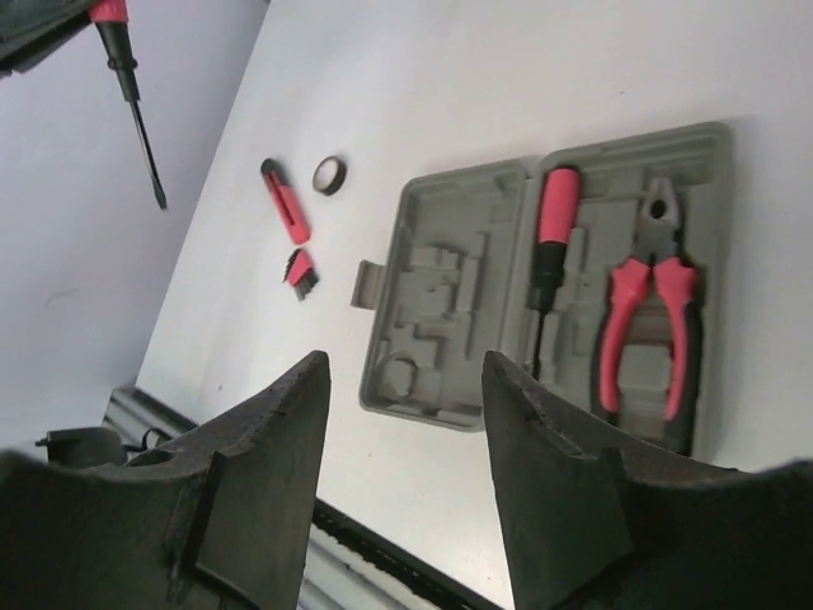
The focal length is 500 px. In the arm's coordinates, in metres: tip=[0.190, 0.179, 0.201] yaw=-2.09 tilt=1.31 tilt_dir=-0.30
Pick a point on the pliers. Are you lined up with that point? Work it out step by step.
Pliers: pixel (656, 250)
Where the gripper would land, going straight down: (614, 419)
Error right in the image ≈ 0.043 m
Error up in the image ≈ 0.092 m
Image right, in the arm's axes = (cos(yaw), sin(yaw)) = (cos(-2.09), sin(-2.09)) = (-0.496, -0.868)
Image up, in the arm's axes = (-sin(yaw), cos(yaw)) = (0.868, -0.496)
Move = error right · image right + error up · image up = 0.043 · (-0.496, -0.868) + 0.092 · (0.868, -0.496) = (0.059, -0.083) m
Goal = tip + move = (0.190, 0.179) + (0.059, -0.083) = (0.249, 0.096) m
Length of the move = √(0.059² + (-0.083)²) = 0.102 m
Lined up (within 0.02 m)? 0.102 ≥ 0.02, so no
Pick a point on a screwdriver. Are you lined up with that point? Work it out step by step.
Screwdriver: pixel (560, 193)
Where the gripper would land, going straight down: (614, 419)
Error right in the image ≈ -0.008 m
Error up in the image ≈ 0.150 m
Image right, in the arm's axes = (cos(yaw), sin(yaw)) = (cos(-2.09), sin(-2.09)) = (-0.496, -0.868)
Image up, in the arm's axes = (-sin(yaw), cos(yaw)) = (0.868, -0.496)
Move = error right · image right + error up · image up = -0.008 · (-0.496, -0.868) + 0.150 · (0.868, -0.496) = (0.134, -0.067) m
Goal = tip + move = (0.190, 0.179) + (0.134, -0.067) = (0.324, 0.112) m
Length of the move = √(0.134² + (-0.067)²) = 0.150 m
Lined up (within 0.02 m)? 0.150 ≥ 0.02, so no
